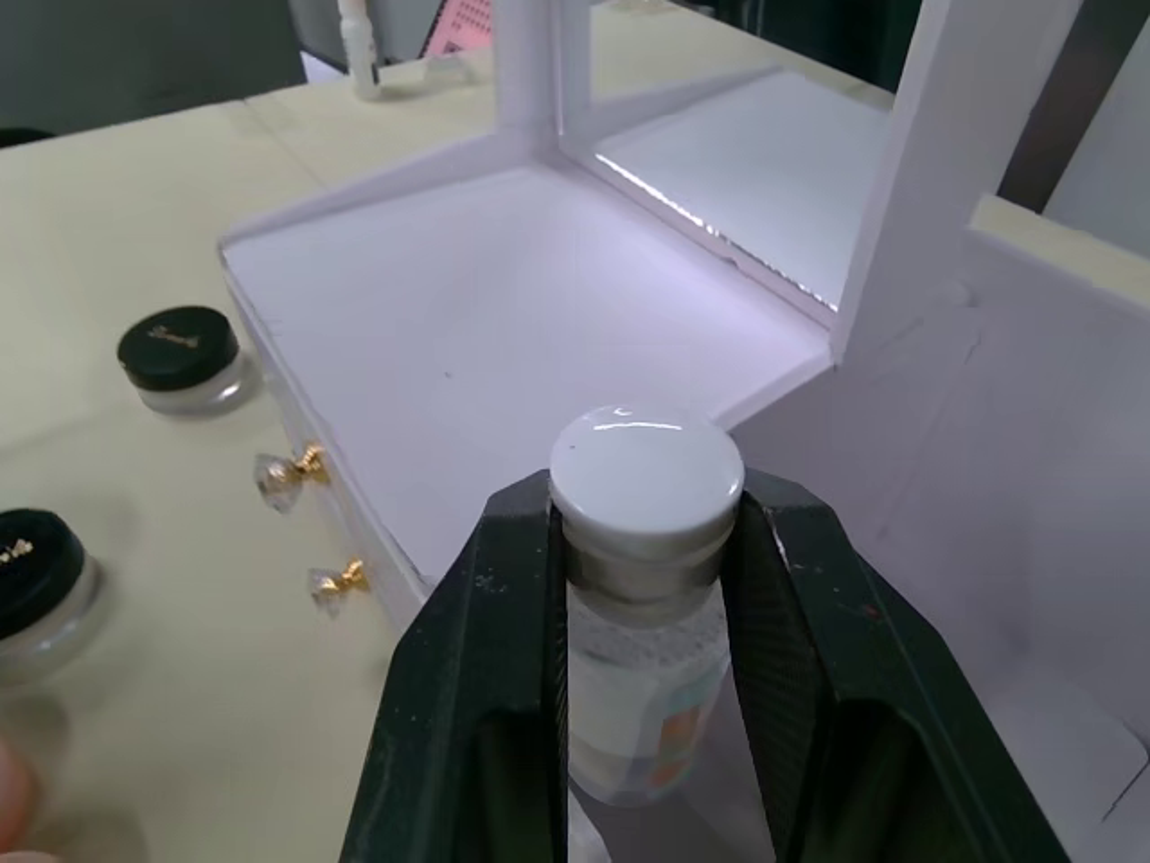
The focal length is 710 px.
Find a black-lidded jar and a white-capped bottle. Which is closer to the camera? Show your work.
Black-lidded jar: pixel (49, 579), depth ≈ 24.8 cm
White-capped bottle: pixel (644, 477), depth ≈ 8.3 cm
Compare the depths: 8.3 < 24.8
Answer: white-capped bottle
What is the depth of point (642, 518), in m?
0.08
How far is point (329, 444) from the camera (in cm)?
16.3
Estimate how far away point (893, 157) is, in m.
0.13
